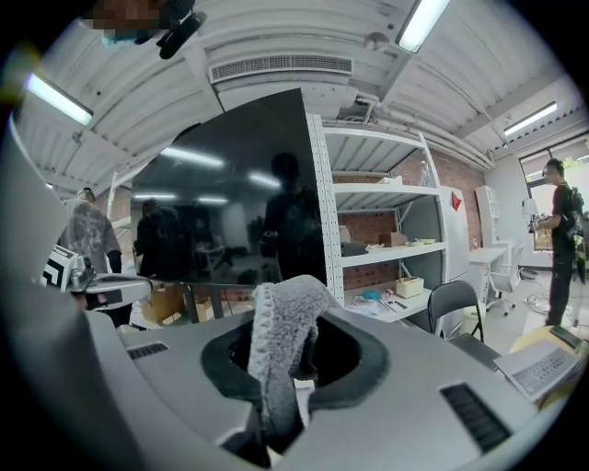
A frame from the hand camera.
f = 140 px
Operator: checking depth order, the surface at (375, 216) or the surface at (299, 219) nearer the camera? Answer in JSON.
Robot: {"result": "surface at (299, 219)"}
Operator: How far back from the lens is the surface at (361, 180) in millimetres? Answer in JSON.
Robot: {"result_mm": 1498}
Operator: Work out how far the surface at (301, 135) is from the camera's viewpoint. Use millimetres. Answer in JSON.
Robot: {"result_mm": 402}
